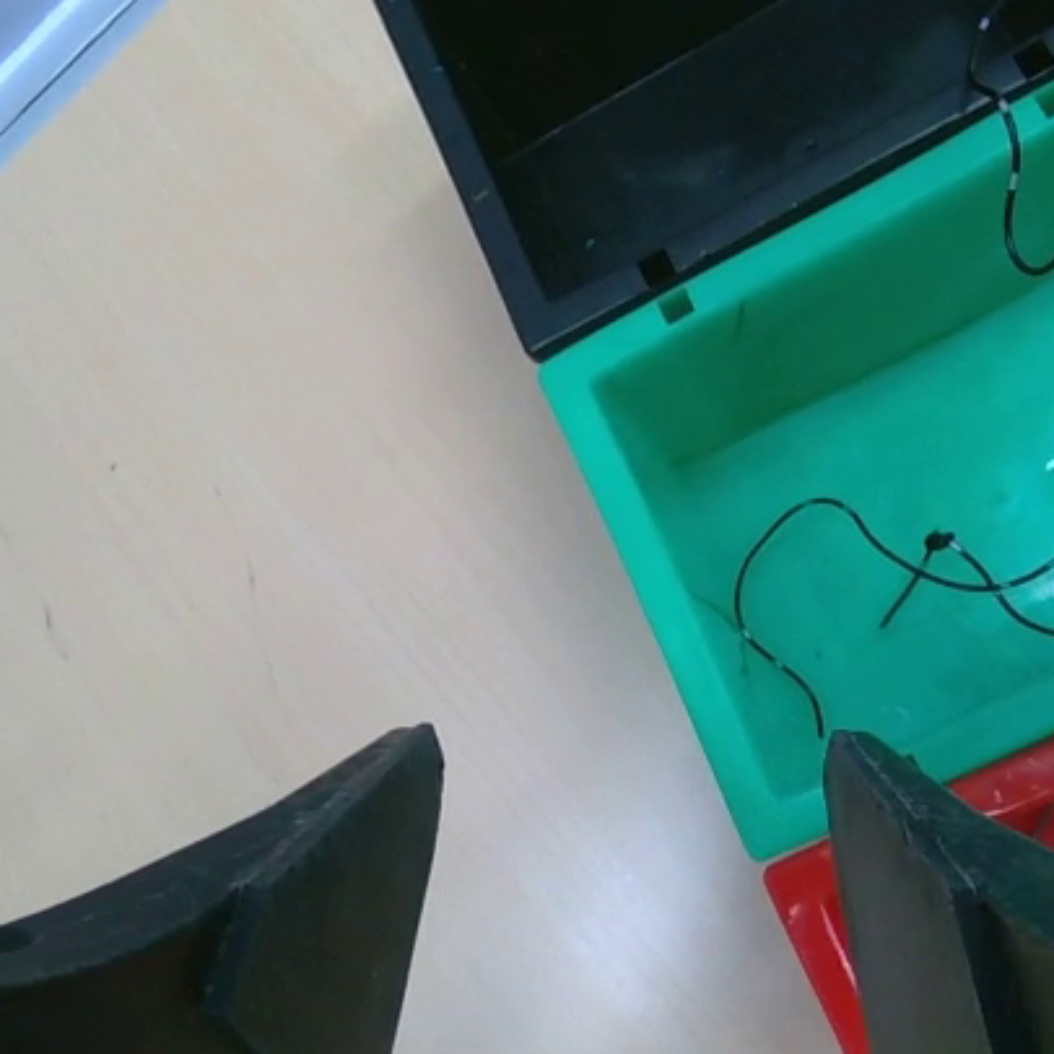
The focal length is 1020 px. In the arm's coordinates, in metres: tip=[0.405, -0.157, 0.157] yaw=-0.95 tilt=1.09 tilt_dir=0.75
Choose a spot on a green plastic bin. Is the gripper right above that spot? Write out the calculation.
Green plastic bin: pixel (873, 362)
Going straight down, the gripper lands at: (716, 769)
Offset right in the image ≈ 0.033 m
Offset up in the image ≈ 0.113 m
Image right, in the arm's axes = (cos(yaw), sin(yaw)) = (cos(-0.95), sin(-0.95)) = (0.582, -0.813)
Image up, in the arm's axes = (-sin(yaw), cos(yaw)) = (0.813, 0.582)
Move = offset right × image right + offset up × image up = 0.033 × (0.582, -0.813) + 0.113 × (0.813, 0.582) = (0.111, 0.039) m
Target = tip + move = (0.405, -0.157) + (0.111, 0.039) = (0.516, -0.118) m
Length of the move = √(0.111² + 0.039²) = 0.118 m
Lined up (within 0.02 m)? 0.118 ≥ 0.02, so no
